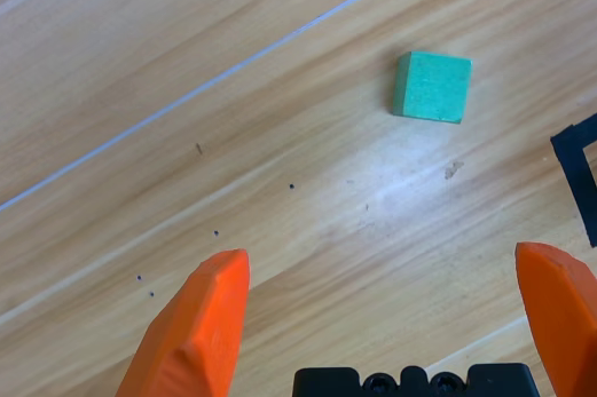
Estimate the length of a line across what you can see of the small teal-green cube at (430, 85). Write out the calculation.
Actual span ≈ 4.0 cm
Opposite edges: (425, 119), (436, 54)
Span in the image = √((436 - 425)² + (119 - 54)²) = 66 px
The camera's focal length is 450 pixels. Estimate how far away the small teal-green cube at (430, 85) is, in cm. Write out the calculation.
Distance = focal length × actual span / span in the image = 450 × 4.0 / 66 = 27.3 cm
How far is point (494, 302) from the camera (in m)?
0.379
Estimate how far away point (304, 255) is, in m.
0.351
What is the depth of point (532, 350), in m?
0.397
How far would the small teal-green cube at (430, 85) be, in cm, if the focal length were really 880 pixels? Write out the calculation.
Distance = focal length × actual span / span in the image = 880 × 4.0 / 66 = 53.3 cm
